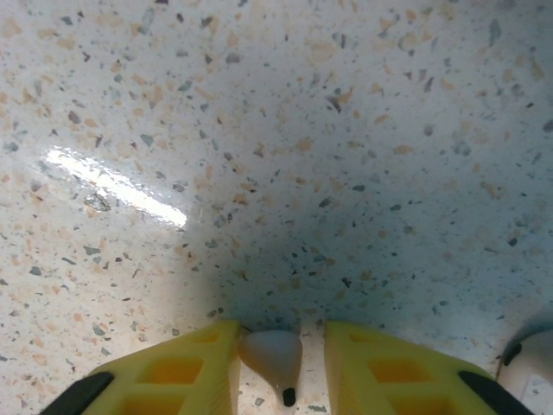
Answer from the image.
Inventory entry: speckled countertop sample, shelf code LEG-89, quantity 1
**Question:** what depth is the point at (480, 313) at
Answer in millimetres. Tell me briefly.
**Answer:** 87 mm from the camera.

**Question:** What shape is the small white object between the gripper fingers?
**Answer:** It is roughly teardrop-shaped.

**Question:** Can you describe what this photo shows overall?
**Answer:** A pale speckled surface fills most of the view, with a bright streak of reflected light on the left. At the bottom, two yellow gripper fingers sit on either side of a small white object with a black tip. Part of another white object with a dark mark shows at the lower right edge.

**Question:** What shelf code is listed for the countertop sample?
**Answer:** LEG-89

